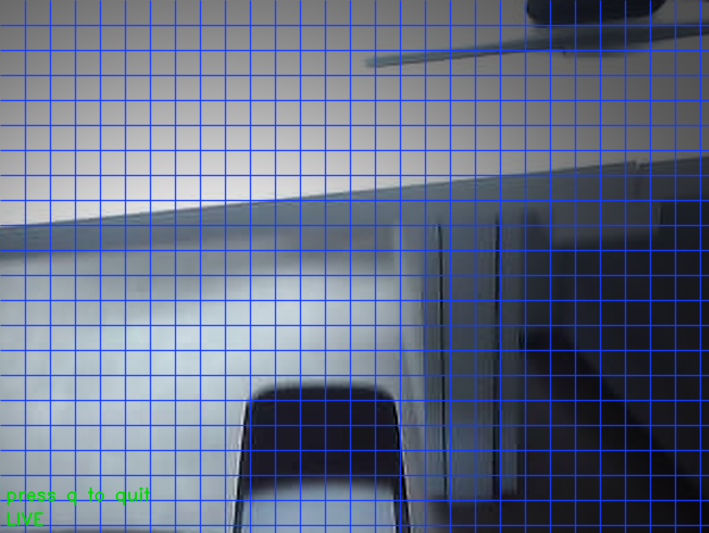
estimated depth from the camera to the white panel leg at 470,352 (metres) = 1.24
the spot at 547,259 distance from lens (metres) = 1.58
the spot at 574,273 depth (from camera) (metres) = 1.56
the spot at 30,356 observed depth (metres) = 1.67
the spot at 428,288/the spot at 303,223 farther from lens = spot at 428,288
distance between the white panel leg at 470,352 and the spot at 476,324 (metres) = 0.04
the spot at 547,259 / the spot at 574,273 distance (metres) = 0.05
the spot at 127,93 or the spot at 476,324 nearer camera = spot at 127,93
